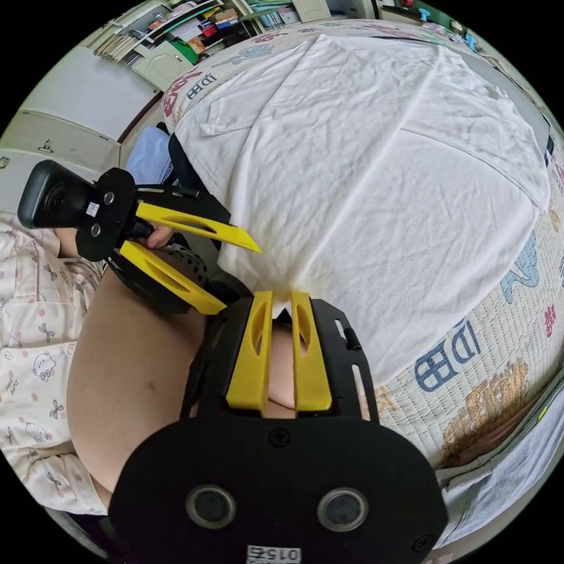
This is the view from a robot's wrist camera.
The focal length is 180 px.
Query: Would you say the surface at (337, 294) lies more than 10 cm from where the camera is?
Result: yes
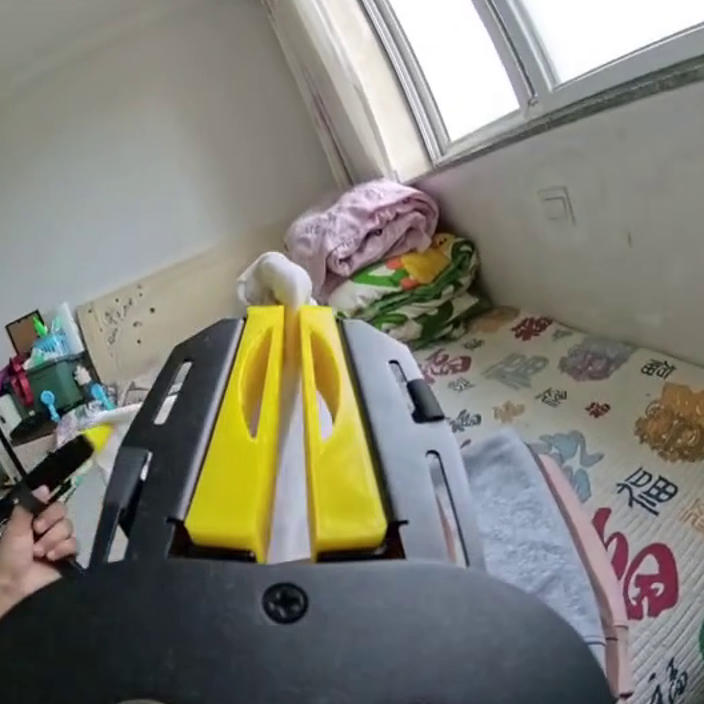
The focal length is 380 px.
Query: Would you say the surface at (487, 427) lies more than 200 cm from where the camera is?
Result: no
